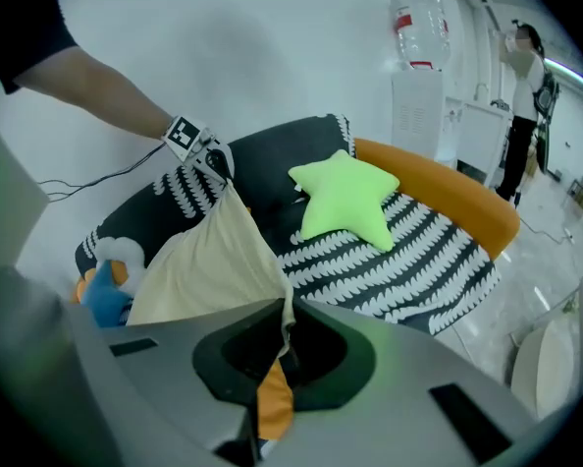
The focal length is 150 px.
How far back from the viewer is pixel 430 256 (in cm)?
27.2

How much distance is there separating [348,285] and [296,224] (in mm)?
251

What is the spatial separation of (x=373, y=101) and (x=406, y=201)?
0.55 metres

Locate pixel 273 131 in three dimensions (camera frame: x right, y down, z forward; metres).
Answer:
(-0.065, -0.363, 0.461)

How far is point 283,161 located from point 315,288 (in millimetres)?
418

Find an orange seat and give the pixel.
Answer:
[440, 190]

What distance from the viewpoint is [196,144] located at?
10.44 inches

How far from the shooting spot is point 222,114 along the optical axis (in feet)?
1.30

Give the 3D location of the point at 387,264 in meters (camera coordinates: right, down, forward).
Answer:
(0.214, 0.072, 0.297)

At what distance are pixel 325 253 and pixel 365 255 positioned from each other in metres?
0.10

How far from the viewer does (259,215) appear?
0.54 m

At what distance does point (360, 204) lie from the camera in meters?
0.32

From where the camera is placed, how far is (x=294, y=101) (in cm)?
44.1

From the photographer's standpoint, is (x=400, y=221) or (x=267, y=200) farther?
(x=267, y=200)

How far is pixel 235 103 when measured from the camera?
0.39 m

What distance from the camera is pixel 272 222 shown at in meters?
0.51

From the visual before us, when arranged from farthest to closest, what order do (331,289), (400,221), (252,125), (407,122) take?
(407,122) → (252,125) → (400,221) → (331,289)

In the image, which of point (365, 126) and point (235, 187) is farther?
point (365, 126)
